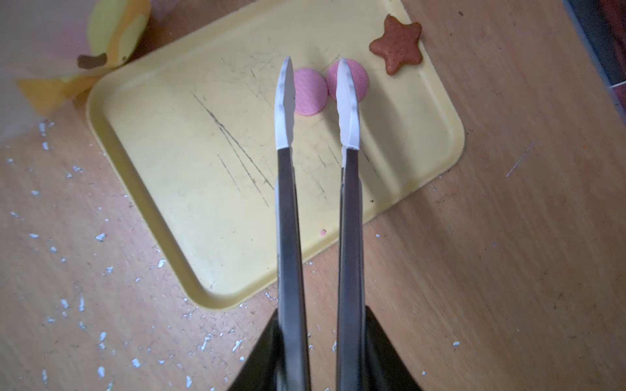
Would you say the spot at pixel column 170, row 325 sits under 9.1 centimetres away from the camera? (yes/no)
No.
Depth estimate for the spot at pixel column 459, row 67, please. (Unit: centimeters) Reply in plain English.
Roughly 24.0 centimetres.
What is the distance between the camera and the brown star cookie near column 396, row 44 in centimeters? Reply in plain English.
About 21.6 centimetres.
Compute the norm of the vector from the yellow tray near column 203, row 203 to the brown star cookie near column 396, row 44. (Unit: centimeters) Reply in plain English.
Approximately 23.6 centimetres.
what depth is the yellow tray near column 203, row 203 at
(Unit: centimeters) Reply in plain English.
20.6 centimetres from the camera.
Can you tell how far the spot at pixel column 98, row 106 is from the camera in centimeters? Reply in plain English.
19.6 centimetres, roughly.
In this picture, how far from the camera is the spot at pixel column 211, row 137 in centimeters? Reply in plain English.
About 20.8 centimetres.
